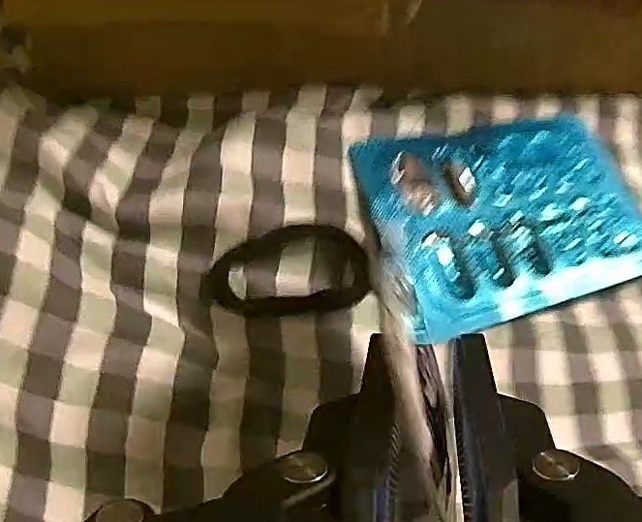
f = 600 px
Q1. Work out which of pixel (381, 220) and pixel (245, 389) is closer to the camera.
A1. pixel (245, 389)

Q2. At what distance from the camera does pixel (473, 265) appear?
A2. approximately 17.0 cm

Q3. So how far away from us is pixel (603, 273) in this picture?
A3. approximately 17.5 cm

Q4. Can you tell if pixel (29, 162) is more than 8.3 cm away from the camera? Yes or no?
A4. yes

